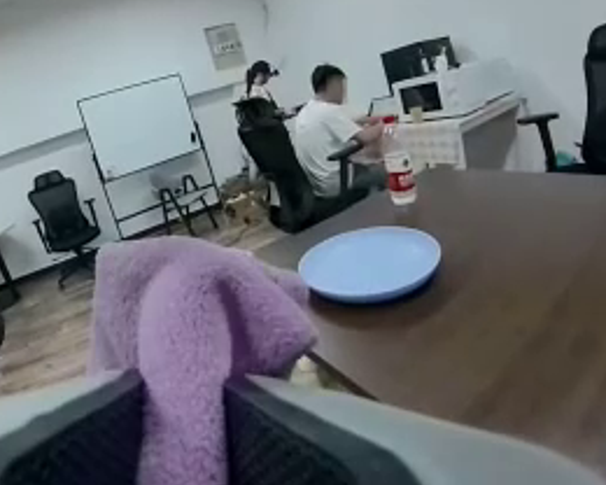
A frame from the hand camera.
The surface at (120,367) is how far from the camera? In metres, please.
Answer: Approximately 0.103 metres
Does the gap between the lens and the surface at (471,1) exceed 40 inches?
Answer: Yes
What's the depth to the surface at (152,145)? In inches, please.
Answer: Approximately 143.4 inches
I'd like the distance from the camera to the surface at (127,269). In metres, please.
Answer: Approximately 0.107 metres
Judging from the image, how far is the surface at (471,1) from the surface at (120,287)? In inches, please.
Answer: Approximately 138.7 inches
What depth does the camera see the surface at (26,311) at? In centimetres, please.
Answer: Approximately 262.0 centimetres
